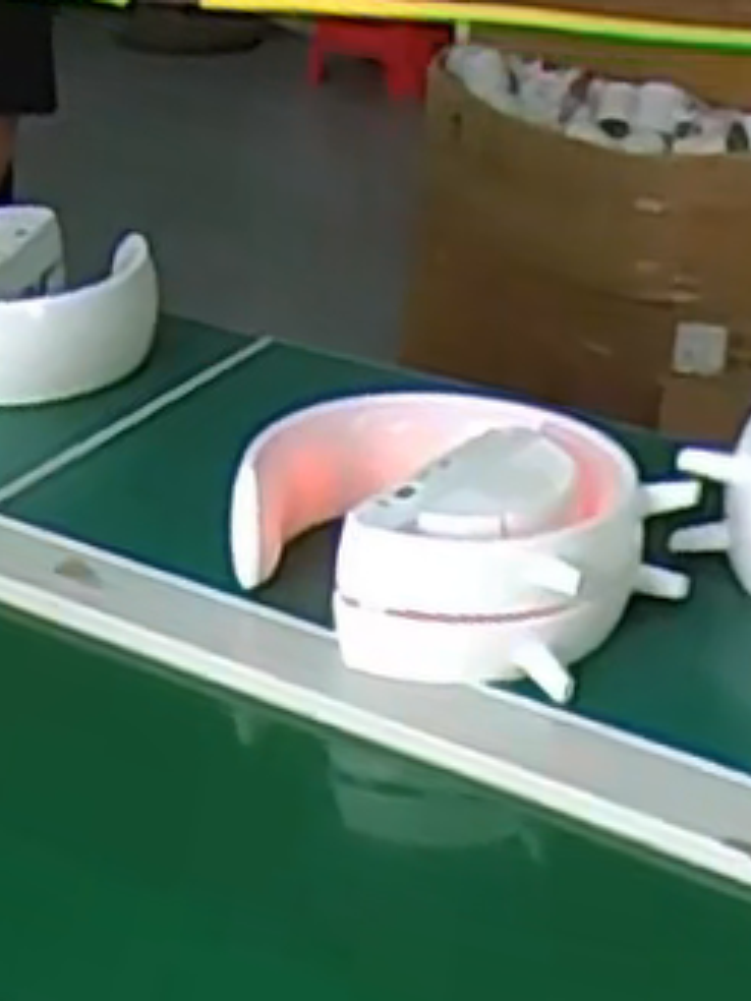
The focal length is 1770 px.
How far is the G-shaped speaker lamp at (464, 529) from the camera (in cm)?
70.0
